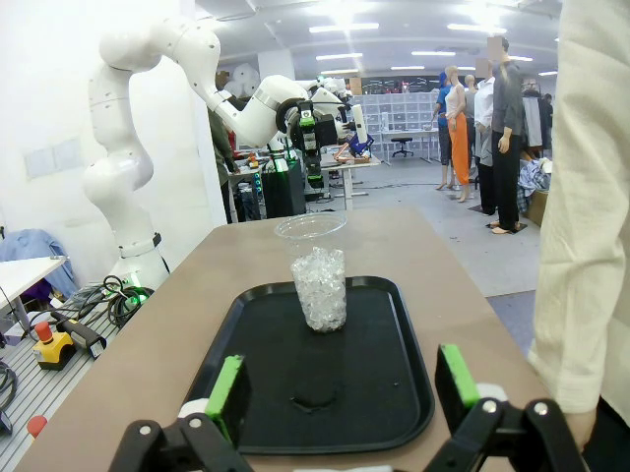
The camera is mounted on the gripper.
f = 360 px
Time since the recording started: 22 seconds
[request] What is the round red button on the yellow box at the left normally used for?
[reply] It is normally used to stop a machine quickly in an emergency.
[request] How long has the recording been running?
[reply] 22 seconds
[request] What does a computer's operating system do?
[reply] It manages the computer's hardware and lets other programs run on it.
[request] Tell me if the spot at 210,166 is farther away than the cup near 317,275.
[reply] yes
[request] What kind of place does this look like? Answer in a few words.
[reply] A robotics lab or workshop
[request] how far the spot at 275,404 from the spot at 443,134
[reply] 469.7 centimetres
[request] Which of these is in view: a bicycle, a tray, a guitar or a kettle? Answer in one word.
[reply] Tray
